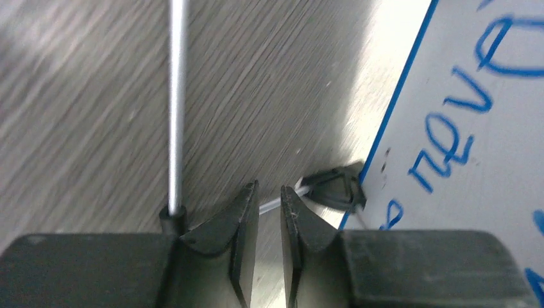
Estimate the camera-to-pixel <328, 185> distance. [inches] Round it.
From where the picture was taken, pixel <328, 185> is about 7 inches away.
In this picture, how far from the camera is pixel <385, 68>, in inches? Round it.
The distance between the lens and pixel <385, 68> is 9 inches.
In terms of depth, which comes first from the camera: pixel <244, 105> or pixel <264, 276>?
In this photo, of pixel <244, 105> and pixel <264, 276>, the one closer to the camera is pixel <244, 105>.
